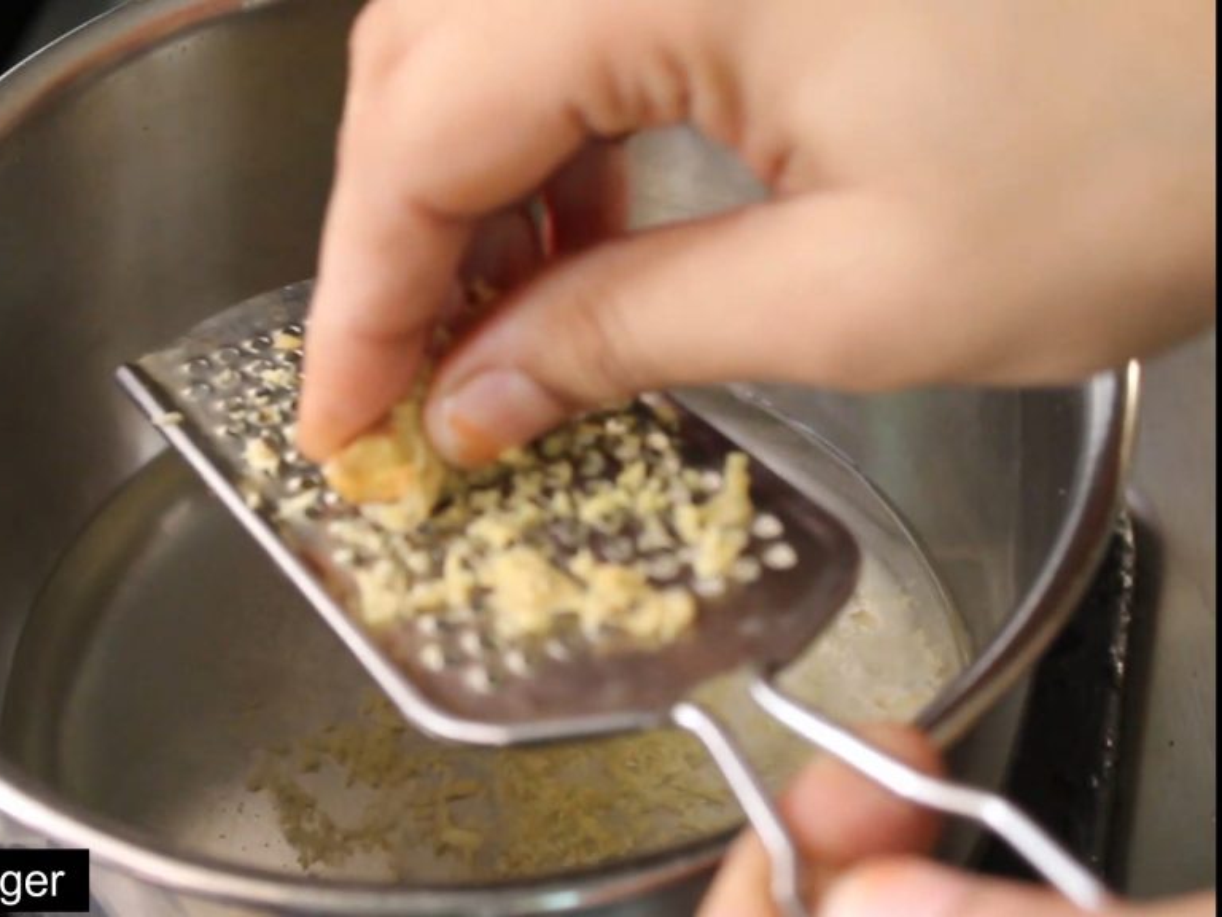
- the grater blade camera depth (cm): 29
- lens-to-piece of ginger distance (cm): 31
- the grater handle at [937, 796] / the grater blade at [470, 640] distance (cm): 7
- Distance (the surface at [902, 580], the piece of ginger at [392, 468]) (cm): 12
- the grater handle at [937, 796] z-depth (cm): 24
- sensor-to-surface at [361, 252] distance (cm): 29
